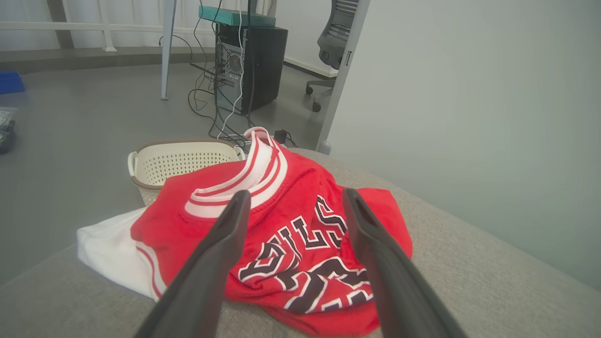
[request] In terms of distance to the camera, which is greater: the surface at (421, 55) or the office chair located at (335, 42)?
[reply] The office chair located at (335, 42).
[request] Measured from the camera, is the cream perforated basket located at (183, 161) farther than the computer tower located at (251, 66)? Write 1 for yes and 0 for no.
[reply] 0
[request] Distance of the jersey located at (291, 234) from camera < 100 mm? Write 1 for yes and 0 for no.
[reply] 0
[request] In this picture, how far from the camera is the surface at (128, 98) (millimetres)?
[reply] 1364 mm.
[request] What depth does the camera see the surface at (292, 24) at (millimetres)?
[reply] 2615 mm.
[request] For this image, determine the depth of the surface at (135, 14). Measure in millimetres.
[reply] 1663 mm.
